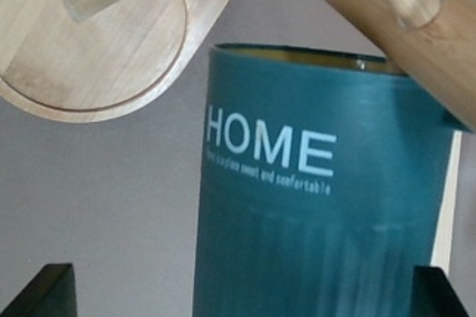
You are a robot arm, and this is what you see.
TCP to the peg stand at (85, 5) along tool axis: 0.04 m.
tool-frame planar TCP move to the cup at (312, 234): Right by 0.02 m and up by 0.02 m.
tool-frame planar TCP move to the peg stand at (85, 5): Left by 0.06 m and up by 0.09 m.
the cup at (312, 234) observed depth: 0.15 m.
